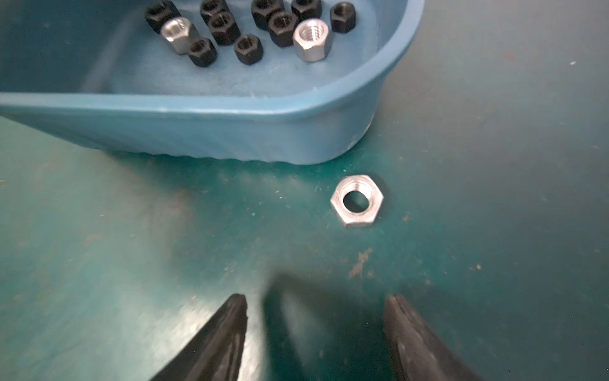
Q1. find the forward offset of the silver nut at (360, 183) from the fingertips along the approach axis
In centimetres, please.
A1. 4.2

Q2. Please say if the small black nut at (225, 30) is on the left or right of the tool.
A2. left

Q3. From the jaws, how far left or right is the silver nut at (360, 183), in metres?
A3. right by 0.027

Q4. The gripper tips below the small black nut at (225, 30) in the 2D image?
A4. yes

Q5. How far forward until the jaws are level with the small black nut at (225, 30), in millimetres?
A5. 139

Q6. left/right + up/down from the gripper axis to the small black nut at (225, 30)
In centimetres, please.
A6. left by 6.8, up by 11.5

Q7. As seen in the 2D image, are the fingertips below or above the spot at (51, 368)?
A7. above

